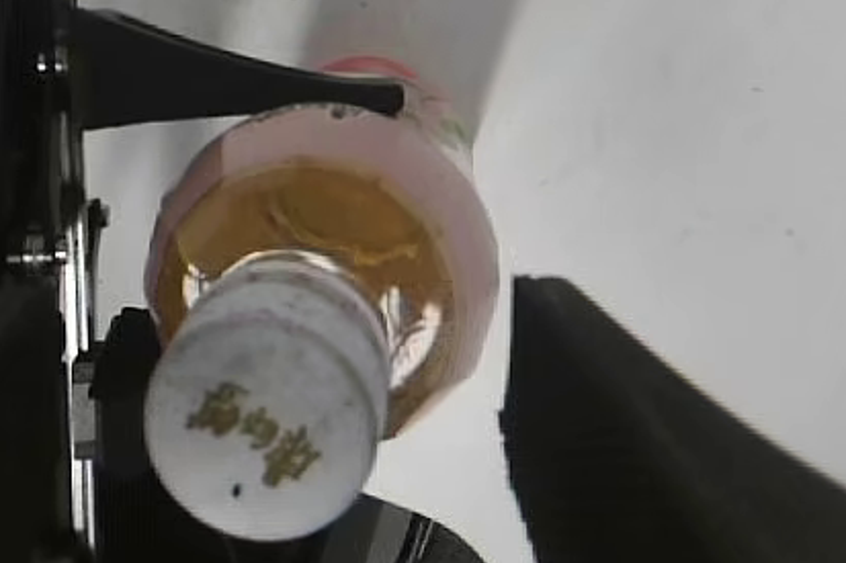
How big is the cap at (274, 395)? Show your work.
Physical size ≈ 3.6 cm
Endpoints: (213, 527), (336, 263)
Size in the image = √((336 - 213)² + (527 - 263)²) = 291 px
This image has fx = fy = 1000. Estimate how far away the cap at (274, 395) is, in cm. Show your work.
Distance from the camera = focal length · physical size / size in the image = 1000 · 3.6 / 291 = 12.4 cm
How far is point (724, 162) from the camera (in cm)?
32.1
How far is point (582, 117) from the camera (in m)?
0.325
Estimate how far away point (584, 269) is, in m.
0.333
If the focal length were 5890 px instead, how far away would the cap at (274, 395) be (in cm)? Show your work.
Distance from the camera = focal length · physical size / size in the image = 5890 · 3.6 / 291 = 72.9 cm
